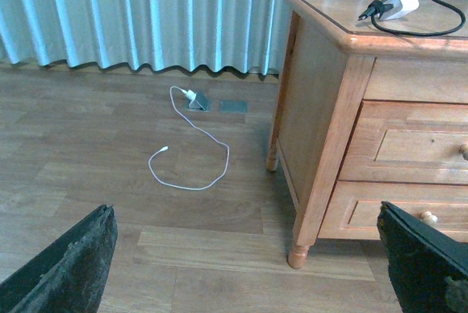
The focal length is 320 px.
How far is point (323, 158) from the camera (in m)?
0.527
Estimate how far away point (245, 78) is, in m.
1.733
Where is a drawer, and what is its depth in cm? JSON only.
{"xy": [404, 142], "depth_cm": 51.3}
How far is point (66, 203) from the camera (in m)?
0.892
